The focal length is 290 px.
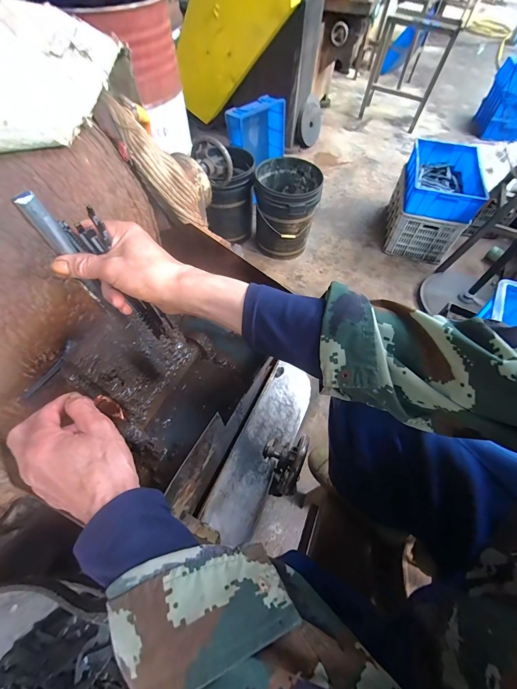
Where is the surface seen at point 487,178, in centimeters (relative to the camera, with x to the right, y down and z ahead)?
(139.3, -101.0, 177.2)

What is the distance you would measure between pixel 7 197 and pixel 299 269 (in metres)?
1.599

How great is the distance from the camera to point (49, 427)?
255 mm

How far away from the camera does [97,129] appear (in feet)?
1.378

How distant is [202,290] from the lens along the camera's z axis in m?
0.282

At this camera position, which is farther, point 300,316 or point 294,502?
point 294,502

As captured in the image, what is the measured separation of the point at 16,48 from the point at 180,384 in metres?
0.515

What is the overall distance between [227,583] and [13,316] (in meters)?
0.340

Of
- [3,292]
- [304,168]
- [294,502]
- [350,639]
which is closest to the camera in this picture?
[350,639]

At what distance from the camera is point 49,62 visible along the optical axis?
0.385 m

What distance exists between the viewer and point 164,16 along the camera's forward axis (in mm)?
1257

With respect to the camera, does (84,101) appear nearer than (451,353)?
No

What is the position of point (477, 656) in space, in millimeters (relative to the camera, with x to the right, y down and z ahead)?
(149, 212, 198)

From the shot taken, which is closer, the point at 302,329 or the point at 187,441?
the point at 302,329

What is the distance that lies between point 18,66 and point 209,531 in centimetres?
65.2

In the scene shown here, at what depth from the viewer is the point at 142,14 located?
1183 mm

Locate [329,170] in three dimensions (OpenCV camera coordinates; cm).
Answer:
(59.3, -144.8, 242.1)

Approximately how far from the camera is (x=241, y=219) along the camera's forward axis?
1732 mm

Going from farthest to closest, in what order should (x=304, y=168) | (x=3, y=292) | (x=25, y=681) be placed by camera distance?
1. (x=304, y=168)
2. (x=25, y=681)
3. (x=3, y=292)

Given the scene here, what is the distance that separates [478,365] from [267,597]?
0.736 ft

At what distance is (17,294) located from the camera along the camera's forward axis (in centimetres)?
32.5

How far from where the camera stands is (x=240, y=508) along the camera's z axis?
0.500 metres

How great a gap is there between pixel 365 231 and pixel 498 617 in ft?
6.986
